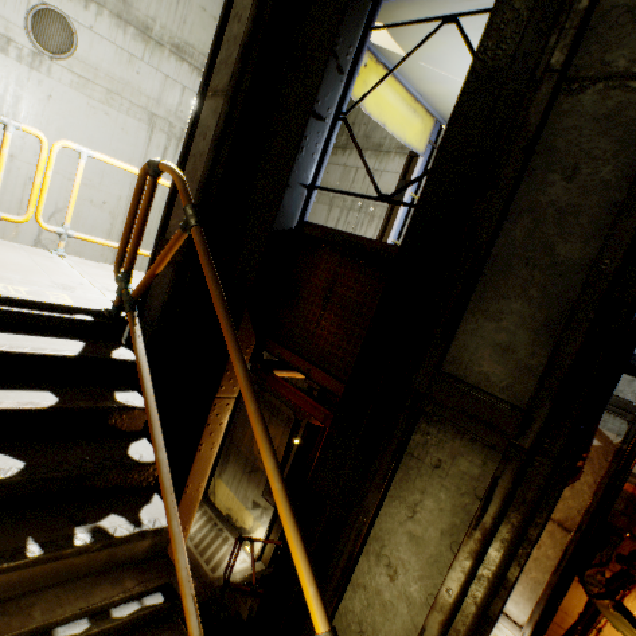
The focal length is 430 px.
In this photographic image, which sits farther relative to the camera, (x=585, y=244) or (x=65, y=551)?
(x=65, y=551)

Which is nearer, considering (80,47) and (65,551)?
(65,551)

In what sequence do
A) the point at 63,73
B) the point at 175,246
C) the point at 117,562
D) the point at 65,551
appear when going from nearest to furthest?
the point at 65,551 → the point at 117,562 → the point at 175,246 → the point at 63,73

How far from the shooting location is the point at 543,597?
200 inches

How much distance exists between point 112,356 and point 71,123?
7.10 m

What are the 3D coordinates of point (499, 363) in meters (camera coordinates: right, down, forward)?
(0.79, 0.21, 1.94)

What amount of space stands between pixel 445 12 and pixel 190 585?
4.68m

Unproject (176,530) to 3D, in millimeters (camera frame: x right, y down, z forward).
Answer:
(-895, 1342, 2623)

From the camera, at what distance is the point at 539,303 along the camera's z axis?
187 cm

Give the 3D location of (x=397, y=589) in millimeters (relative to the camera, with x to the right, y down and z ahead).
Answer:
(382, 1331, 2084)

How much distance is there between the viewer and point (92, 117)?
8.44 meters

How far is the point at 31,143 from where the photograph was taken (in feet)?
25.9

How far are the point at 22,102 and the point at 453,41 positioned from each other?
758 cm

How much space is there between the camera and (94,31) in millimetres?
8027

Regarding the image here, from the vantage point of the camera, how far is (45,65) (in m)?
7.67

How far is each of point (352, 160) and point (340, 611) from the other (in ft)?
35.7

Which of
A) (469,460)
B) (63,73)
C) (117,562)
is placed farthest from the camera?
(63,73)

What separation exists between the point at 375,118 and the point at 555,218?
381cm

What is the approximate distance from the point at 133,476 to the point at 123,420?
1.47ft

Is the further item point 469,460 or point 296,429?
point 296,429

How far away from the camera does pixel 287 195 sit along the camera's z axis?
3559mm

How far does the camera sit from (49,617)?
2.15m

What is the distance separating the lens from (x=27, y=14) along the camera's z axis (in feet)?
23.8
